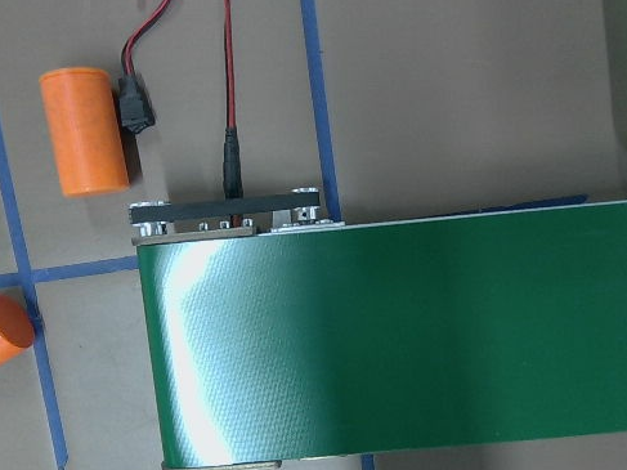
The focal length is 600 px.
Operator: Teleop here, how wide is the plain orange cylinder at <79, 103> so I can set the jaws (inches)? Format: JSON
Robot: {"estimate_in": 1.8}
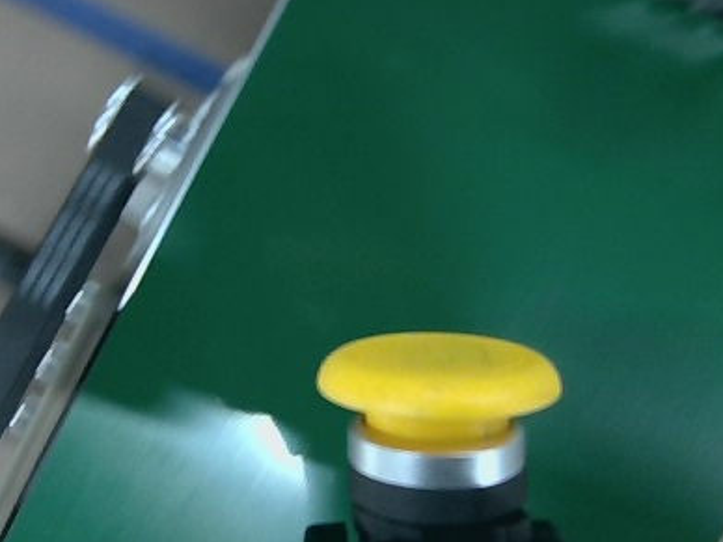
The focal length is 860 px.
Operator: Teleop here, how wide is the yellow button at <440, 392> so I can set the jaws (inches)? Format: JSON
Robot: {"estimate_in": 0.7}
